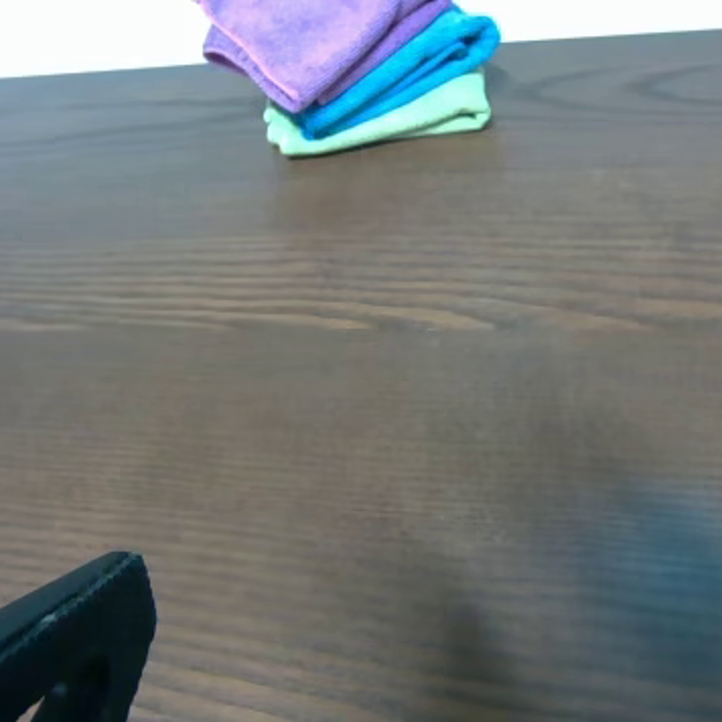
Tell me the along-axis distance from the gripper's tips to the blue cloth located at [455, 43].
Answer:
0.419 meters.
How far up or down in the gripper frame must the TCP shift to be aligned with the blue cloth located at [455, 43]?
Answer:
0.068 meters up.
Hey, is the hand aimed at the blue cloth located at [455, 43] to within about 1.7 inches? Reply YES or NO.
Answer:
NO.
